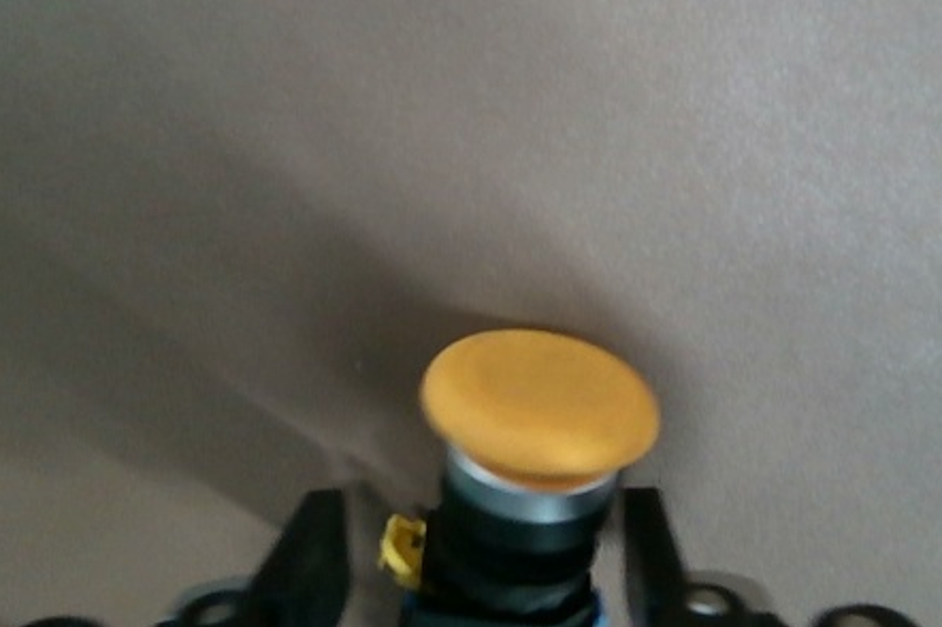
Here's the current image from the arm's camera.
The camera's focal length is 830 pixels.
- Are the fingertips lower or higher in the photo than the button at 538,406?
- lower
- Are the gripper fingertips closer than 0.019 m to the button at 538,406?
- no
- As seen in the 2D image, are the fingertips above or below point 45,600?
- above
